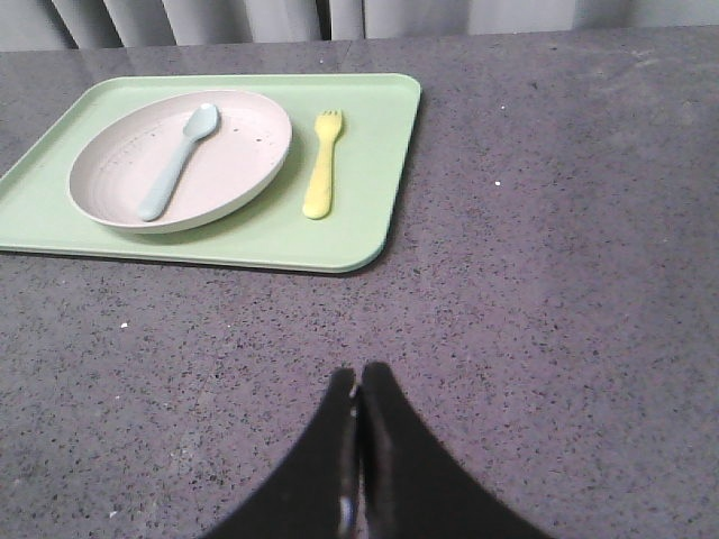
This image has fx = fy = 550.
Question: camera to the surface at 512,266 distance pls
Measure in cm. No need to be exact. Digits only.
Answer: 39

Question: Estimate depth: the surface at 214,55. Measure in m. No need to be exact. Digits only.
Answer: 0.67

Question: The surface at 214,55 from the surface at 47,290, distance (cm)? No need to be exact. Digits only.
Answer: 37

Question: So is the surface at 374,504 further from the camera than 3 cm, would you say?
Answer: yep

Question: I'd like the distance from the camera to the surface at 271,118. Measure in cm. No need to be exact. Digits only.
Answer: 52

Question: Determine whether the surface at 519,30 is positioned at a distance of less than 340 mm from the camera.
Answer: nope

